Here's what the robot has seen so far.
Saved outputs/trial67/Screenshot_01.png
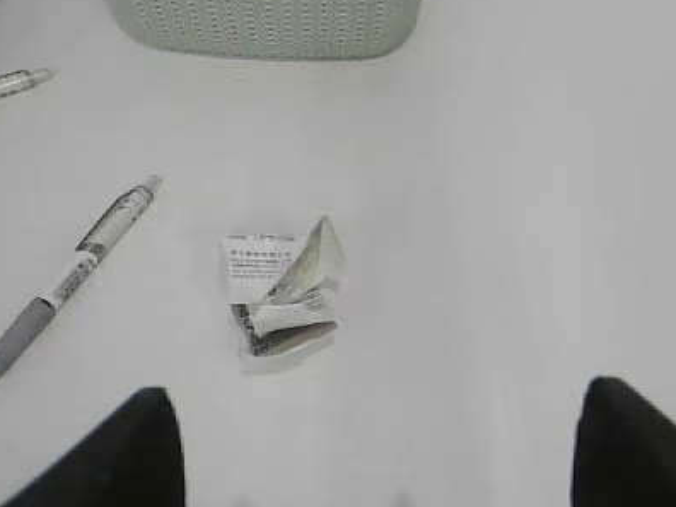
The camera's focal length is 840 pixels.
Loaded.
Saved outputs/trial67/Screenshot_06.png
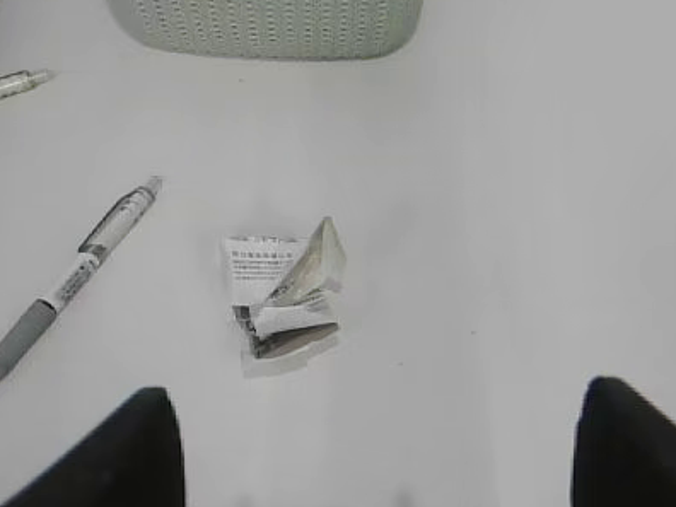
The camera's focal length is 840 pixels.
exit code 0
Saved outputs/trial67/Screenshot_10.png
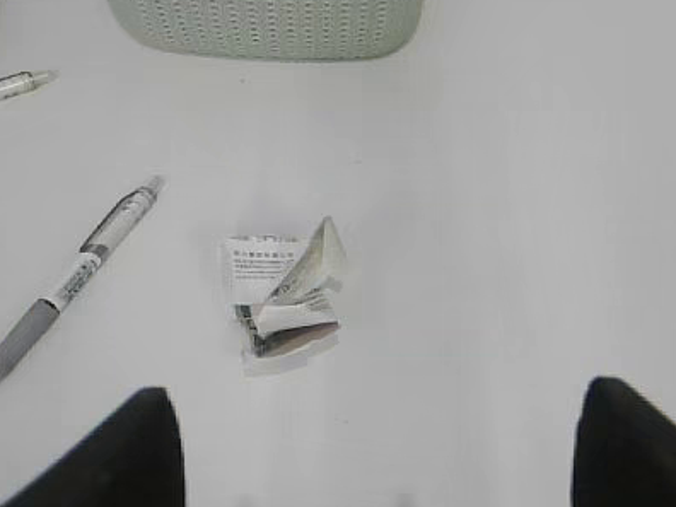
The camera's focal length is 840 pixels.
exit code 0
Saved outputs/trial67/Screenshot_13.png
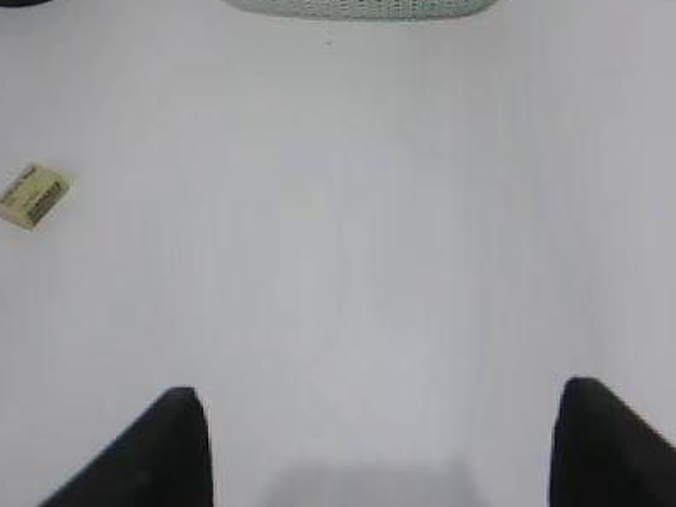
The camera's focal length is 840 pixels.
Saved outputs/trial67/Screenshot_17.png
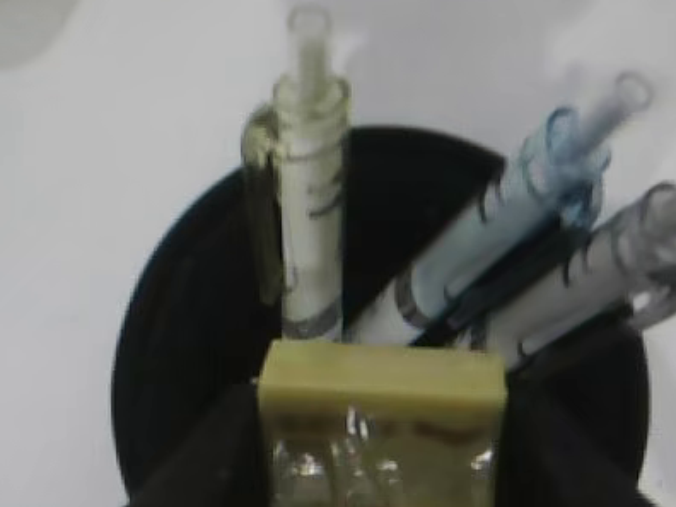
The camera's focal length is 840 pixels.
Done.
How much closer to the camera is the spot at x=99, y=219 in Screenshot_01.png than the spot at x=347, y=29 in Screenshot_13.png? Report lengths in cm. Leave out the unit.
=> 6.9
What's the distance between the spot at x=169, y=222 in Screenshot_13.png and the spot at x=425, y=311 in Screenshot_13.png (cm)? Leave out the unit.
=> 14.2
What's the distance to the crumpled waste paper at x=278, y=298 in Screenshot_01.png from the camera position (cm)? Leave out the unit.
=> 39.7
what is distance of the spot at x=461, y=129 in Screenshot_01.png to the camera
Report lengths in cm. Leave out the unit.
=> 49.1
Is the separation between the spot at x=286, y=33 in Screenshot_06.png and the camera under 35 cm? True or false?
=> False.
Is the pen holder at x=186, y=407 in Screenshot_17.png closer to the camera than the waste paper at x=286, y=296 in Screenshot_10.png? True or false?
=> True.
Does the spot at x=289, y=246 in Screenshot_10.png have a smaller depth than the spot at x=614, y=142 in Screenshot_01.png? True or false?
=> True.
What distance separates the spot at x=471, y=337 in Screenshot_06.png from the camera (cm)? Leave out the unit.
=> 39.8
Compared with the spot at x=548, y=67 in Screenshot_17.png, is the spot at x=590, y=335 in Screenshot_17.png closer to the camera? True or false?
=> True.
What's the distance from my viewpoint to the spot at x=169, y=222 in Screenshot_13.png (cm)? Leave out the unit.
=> 43.5
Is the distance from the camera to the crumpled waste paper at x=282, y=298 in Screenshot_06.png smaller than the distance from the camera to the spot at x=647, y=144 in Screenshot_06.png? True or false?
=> True.
